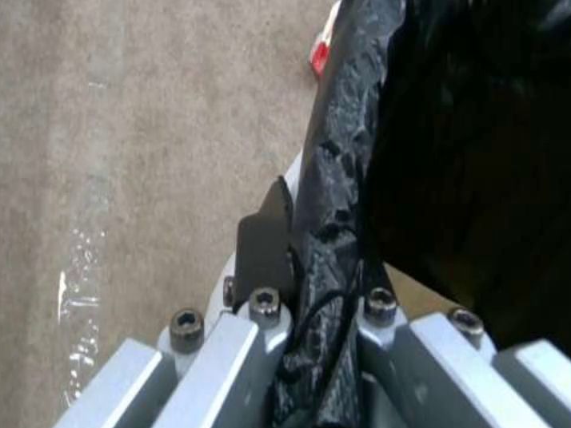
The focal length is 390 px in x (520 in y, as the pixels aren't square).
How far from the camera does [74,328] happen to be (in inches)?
17.51

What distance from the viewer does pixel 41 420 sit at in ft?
1.318

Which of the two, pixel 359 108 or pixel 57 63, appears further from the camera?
pixel 57 63

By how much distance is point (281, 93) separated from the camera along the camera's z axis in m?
0.667

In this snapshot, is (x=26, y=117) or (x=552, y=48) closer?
(x=552, y=48)

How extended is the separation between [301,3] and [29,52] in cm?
49.4

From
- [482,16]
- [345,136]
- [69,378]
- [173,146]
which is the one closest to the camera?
[345,136]

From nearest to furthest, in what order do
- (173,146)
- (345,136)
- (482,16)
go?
(345,136) → (482,16) → (173,146)

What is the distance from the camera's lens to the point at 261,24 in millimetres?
727

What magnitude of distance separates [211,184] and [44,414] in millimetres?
295

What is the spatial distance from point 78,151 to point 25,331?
0.201 meters

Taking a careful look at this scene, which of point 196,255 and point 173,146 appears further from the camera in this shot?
point 173,146

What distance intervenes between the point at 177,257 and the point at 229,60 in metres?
0.298

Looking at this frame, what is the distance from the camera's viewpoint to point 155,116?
59.2 cm

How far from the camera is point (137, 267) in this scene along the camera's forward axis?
492 millimetres

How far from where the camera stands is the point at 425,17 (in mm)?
144

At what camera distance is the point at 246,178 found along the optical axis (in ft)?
1.910

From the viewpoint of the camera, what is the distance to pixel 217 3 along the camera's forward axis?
0.726m

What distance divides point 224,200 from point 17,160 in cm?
28.8

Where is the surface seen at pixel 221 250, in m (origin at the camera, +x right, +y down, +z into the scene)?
(-0.088, 0.037, 0.528)

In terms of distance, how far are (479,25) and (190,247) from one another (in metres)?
0.417

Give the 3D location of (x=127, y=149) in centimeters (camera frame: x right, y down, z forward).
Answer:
(-23.2, -7.1, 55.8)

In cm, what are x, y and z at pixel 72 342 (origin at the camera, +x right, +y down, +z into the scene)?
(-24.8, 11.3, 43.8)
